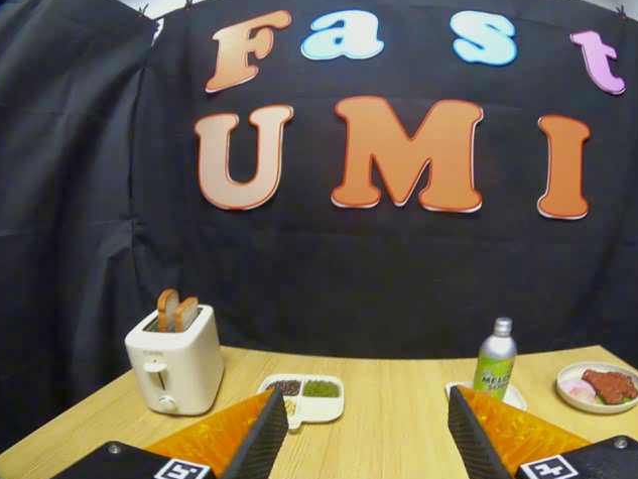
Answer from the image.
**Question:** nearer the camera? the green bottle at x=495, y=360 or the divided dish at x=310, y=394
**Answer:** the green bottle

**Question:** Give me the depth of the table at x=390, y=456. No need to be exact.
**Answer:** about 37 cm

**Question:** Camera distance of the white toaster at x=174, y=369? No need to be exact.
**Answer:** about 45 cm

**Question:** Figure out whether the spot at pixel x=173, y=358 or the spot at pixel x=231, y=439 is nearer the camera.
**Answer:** the spot at pixel x=231, y=439

